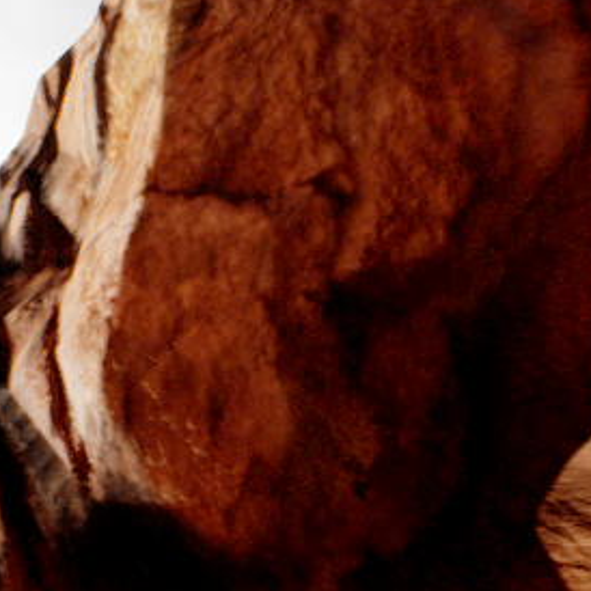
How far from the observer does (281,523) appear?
3.08 m

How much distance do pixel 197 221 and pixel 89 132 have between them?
2465 mm

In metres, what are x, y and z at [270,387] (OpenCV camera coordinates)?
(-0.10, 0.41, 3.00)

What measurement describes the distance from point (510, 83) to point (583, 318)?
1.31m

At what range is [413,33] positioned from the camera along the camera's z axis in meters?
3.86

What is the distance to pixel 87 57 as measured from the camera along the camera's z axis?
588 cm

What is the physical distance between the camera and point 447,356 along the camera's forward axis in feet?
10.3

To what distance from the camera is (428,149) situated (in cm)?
348

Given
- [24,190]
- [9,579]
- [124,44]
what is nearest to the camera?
[9,579]

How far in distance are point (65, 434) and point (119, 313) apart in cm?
75

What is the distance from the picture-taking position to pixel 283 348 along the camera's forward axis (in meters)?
3.07

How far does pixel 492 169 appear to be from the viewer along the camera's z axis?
11.2ft

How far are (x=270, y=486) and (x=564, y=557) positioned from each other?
130cm

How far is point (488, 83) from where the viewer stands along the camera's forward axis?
11.6 ft

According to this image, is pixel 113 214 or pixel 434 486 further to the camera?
pixel 113 214

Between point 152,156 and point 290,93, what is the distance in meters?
0.78

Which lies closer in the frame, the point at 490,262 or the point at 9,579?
the point at 490,262

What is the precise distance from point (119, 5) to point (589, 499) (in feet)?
15.1

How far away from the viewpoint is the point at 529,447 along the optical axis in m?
2.83

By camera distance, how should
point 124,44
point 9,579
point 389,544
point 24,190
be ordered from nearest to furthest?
point 389,544, point 9,579, point 124,44, point 24,190

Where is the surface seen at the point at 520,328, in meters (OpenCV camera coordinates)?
(1.03, 0.16, 3.07)

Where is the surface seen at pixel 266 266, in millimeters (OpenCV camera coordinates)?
(-119, -112, 3321)

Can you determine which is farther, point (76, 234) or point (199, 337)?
point (76, 234)
